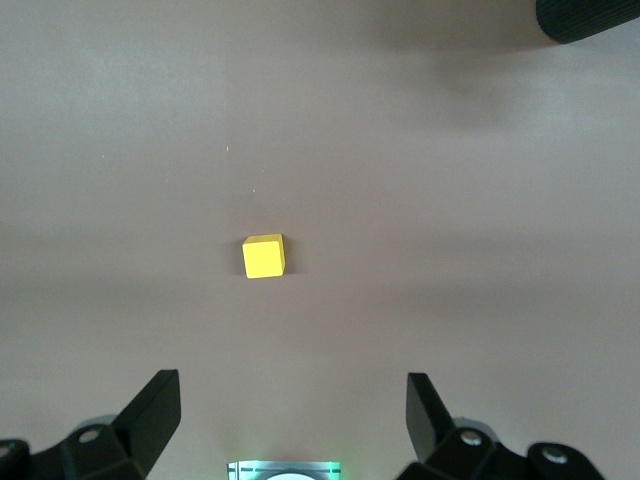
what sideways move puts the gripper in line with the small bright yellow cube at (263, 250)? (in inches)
left: 2.5 in
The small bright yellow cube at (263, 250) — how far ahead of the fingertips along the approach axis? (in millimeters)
358 mm
